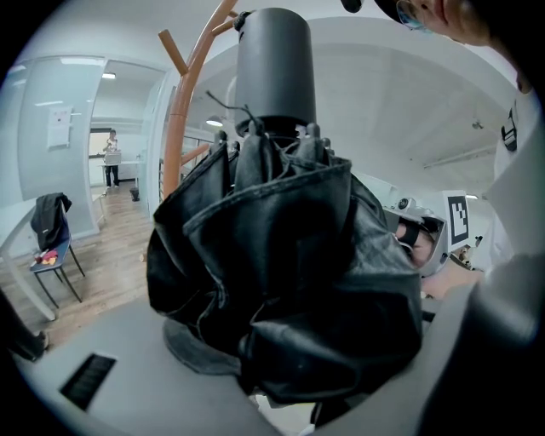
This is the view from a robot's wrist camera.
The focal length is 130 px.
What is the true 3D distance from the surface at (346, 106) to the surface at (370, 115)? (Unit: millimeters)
approximately 720 mm
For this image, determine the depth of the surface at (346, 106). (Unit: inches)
approximately 100.2 in
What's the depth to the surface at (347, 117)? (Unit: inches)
approximately 118.0 in
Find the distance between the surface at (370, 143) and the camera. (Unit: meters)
approximately 3.521 m
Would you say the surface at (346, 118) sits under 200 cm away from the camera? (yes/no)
no
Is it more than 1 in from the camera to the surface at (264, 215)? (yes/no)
yes
